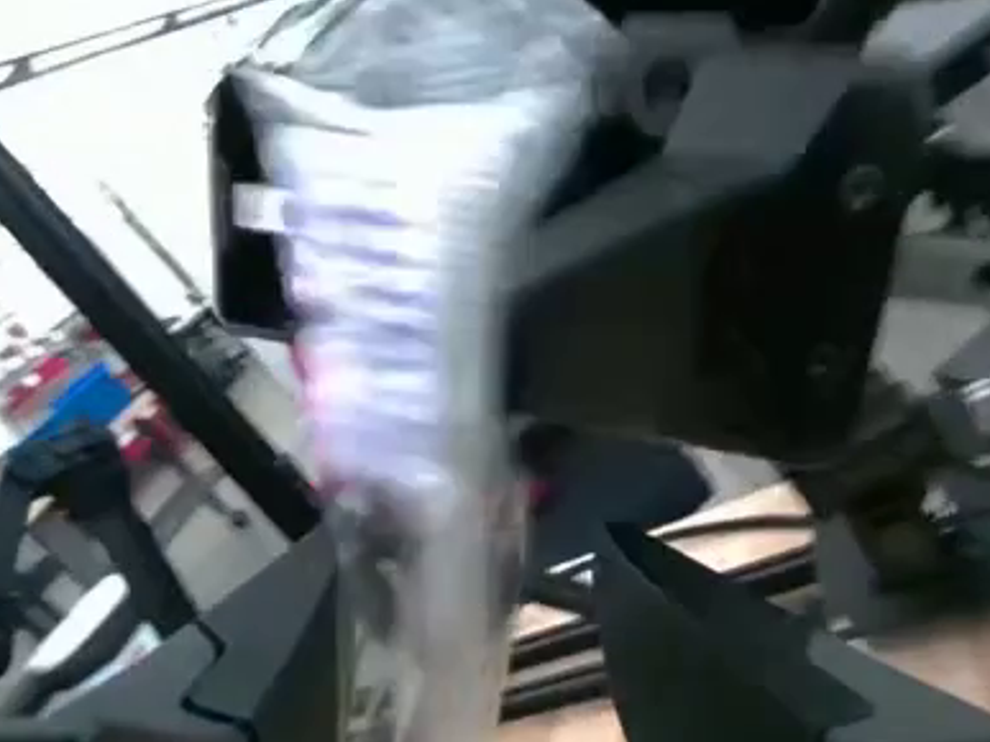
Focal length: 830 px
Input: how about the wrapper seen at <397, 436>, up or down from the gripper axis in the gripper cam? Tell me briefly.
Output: In the picture, up.
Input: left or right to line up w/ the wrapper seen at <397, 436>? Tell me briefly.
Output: Left, judging by the image.
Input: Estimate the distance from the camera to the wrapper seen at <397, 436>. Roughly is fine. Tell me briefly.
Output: Somewhere near 10 centimeters.
